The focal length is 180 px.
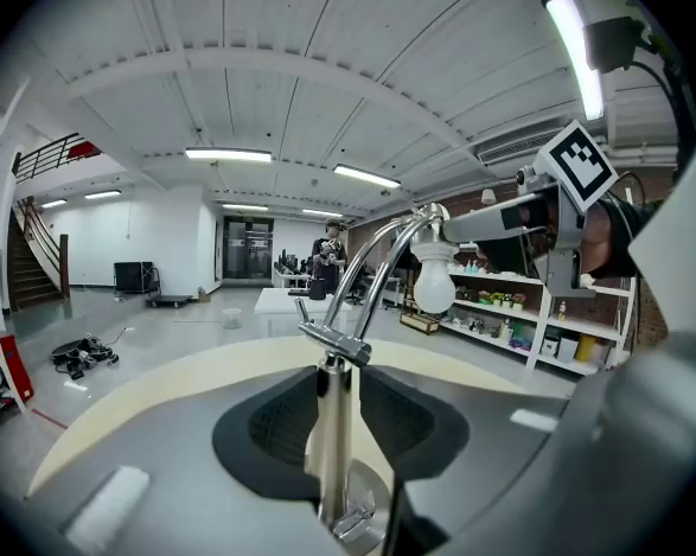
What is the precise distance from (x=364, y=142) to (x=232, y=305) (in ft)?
13.439

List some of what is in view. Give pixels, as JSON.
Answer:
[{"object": "upright post", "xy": [334, 449]}, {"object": "bulb", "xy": [435, 283]}]

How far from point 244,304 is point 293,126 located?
3.610 m

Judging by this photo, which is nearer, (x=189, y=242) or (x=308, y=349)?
(x=308, y=349)

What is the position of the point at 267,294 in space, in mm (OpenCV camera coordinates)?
(-649, 133, 1351)

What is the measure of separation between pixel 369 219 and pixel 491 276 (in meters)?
4.060

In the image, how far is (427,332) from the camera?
8.854ft

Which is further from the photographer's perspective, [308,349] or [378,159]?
[378,159]

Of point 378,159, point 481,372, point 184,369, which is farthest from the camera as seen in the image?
point 378,159

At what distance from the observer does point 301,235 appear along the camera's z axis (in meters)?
5.054

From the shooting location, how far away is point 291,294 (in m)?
1.388

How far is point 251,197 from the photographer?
4457 mm

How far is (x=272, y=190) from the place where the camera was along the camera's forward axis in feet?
13.905

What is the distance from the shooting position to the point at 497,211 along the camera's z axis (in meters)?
0.133

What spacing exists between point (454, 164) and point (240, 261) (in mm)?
5807

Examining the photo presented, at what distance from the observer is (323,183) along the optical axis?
3890 mm

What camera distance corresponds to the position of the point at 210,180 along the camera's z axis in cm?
323.1

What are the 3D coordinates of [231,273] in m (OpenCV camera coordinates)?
(-3.550, -0.157, 4.846)
